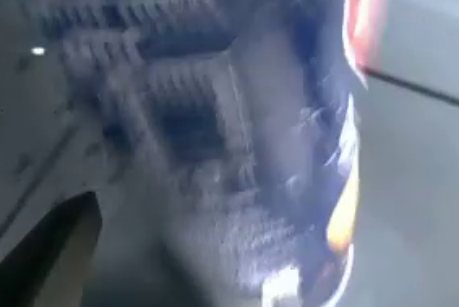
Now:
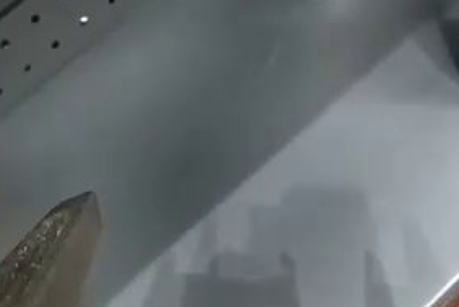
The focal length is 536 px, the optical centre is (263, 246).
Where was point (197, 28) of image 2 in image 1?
out of view
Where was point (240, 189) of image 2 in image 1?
out of view
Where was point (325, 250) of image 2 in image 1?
out of view
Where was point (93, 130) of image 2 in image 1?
out of view
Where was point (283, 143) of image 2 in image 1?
out of view
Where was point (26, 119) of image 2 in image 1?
out of view
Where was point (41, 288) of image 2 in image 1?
on the gripper
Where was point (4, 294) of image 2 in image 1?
on the gripper
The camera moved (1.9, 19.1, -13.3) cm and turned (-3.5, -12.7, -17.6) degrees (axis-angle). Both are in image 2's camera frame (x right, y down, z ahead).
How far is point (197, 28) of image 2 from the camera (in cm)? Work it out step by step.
Match in image 1: out of view, so can't triangulate
Estimated depth ≈ 34.9 cm
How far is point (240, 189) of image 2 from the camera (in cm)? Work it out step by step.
Match in image 1: out of view, so can't triangulate
Estimated depth ≈ 30.2 cm
